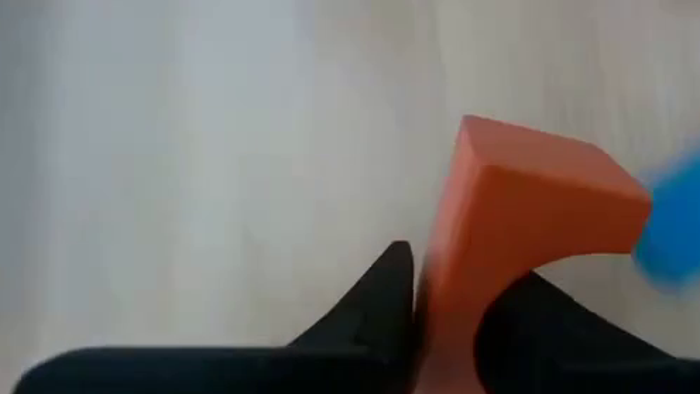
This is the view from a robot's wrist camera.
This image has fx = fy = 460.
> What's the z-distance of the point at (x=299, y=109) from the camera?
15.8 centimetres
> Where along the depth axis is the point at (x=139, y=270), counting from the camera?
15.9 centimetres
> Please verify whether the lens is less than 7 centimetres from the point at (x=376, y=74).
nope
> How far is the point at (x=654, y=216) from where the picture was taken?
12.2 centimetres
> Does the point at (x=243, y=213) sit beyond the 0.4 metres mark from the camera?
nope
